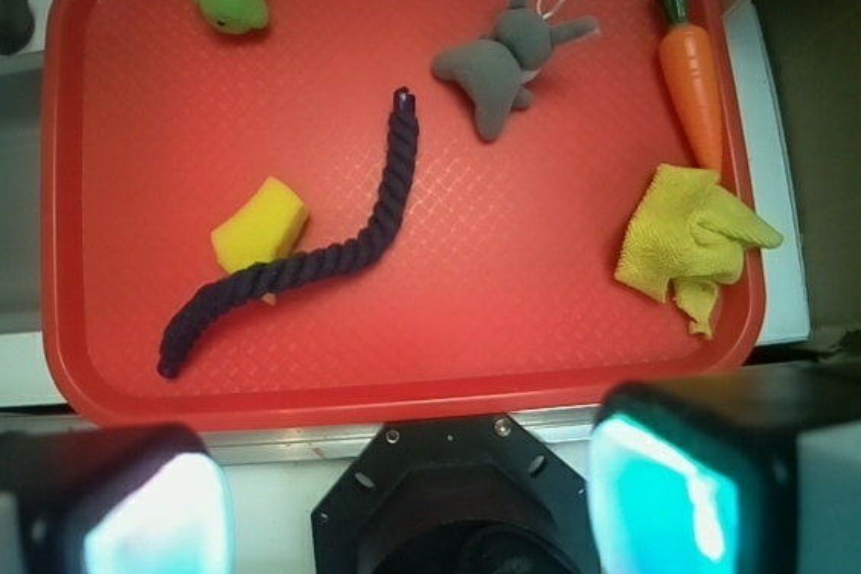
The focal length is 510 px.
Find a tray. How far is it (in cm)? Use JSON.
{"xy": [494, 309], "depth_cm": 28.8}
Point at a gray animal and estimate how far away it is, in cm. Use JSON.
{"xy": [491, 67], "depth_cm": 26.9}
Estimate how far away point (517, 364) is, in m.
0.286
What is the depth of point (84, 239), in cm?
28.7
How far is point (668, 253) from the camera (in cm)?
25.4
